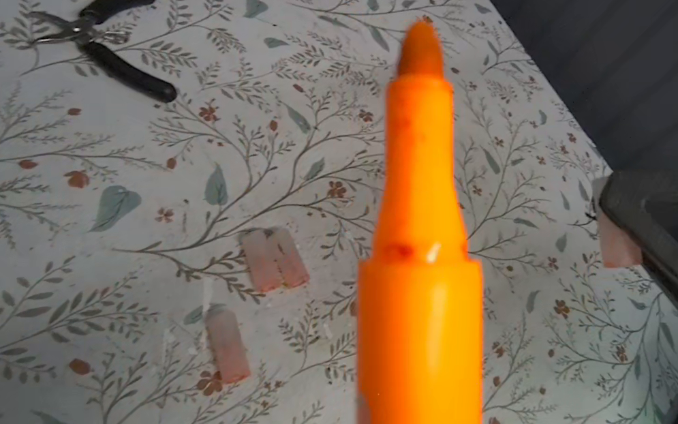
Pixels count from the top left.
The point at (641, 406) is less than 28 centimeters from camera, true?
No

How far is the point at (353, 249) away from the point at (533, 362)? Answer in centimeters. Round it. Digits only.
18

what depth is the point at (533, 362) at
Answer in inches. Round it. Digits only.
14

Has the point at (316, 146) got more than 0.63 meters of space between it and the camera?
No

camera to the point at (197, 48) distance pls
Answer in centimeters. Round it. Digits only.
39

